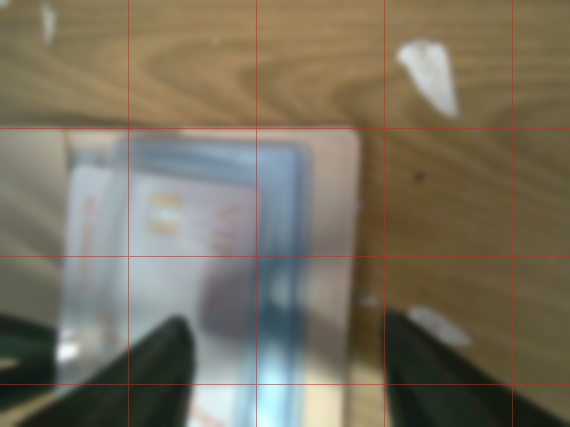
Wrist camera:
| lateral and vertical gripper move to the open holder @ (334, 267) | right 14 millimetres / up 13 millimetres |
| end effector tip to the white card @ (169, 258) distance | 42 millimetres |
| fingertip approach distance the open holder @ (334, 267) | 14 millimetres |
